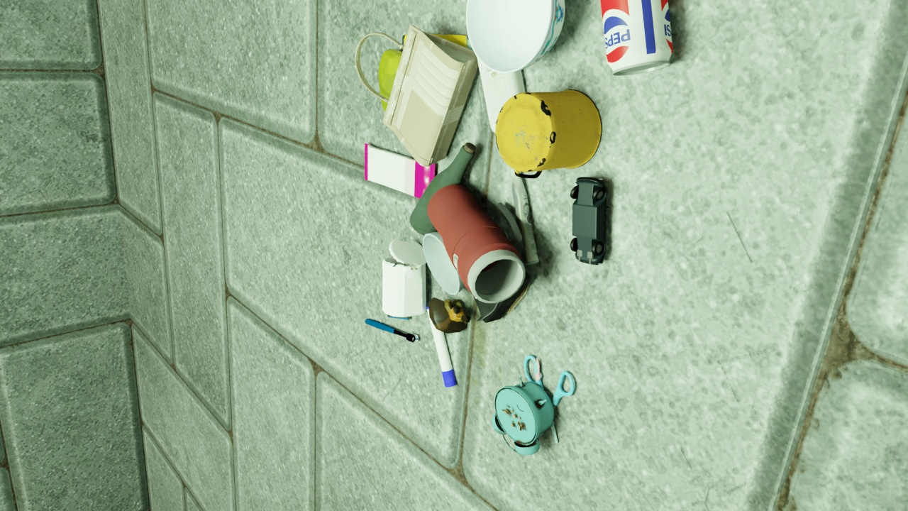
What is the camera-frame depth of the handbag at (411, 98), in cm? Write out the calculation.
Edge pixels: (417, 28), (417, 163)
Actual span across the view ≈ 20.5 cm
Span in pixels = 163 - 28 = 135 px
Focal length ≈ 650 px
Depth = focal length * actual span / span in pixels = 650 * 20.5 / 135 = 98.7 cm
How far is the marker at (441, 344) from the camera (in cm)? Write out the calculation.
Edge pixels: (430, 309), (449, 387)
Actual span across the view ≈ 13.7 cm
Span in pixels = sqrt((449 - 430)^2 + (387 - 309)^2) = 80 px
Depth = focal length * actual span / span in pixels = 650 * 13.7 / 80 = 111.3 cm
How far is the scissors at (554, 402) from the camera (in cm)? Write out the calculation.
Edge pixels: (525, 356), (558, 442)
Actual span across the view ≈ 13.3 cm
Span in pixels = sqrt((558 - 525)^2 + (442 - 356)^2) = 92 px
Depth = focal length * actual span / span in pixels = 650 * 13.3 / 92 = 94.0 cm
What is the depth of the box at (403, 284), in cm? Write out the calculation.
Edge pixels: (404, 240), (402, 318)
Actual span across the view ≈ 13.4 cm
Span in pixels = sqrt((404 - 402)^2 + (318 - 240)^2) = 78 px
Depth = focal length * actual span / span in pixels = 650 * 13.4 / 78 = 111.7 cm
